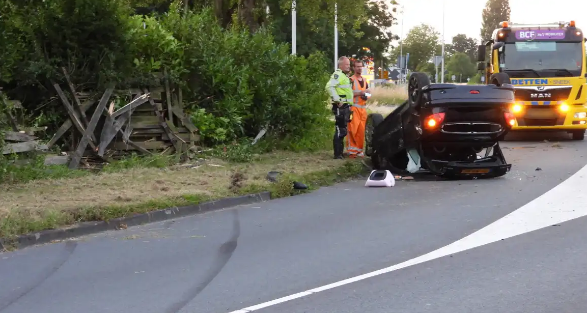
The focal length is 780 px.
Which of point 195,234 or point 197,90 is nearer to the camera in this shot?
point 195,234

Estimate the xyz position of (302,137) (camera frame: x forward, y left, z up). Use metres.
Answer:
(16.31, -0.18, 0.39)

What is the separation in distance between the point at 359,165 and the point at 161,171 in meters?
3.66

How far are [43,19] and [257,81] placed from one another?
4612 millimetres

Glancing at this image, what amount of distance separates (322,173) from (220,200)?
2.94 meters

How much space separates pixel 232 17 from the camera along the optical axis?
97.0 ft

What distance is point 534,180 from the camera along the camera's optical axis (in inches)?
479

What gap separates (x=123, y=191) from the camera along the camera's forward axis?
10181 mm

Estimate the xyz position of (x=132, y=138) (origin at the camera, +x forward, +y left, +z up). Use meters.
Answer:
(13.44, 2.76, 0.31)

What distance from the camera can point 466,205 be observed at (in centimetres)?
987

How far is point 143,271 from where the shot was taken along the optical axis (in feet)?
21.8

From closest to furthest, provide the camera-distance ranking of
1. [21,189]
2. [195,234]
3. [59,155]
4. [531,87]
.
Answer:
[195,234], [21,189], [59,155], [531,87]

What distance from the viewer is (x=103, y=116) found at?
12905mm

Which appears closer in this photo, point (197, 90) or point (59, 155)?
point (59, 155)

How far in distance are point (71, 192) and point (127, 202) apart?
1.10m

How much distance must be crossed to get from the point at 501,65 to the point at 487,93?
8.76 meters

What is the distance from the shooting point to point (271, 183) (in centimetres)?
1145

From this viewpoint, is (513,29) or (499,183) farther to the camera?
(513,29)

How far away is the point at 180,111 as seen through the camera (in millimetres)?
13854

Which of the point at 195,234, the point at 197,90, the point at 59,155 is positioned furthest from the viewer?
the point at 197,90

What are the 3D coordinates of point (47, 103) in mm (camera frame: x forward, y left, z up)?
(12403, 3890, 846)

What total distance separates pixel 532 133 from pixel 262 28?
10.2 metres

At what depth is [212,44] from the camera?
1462cm
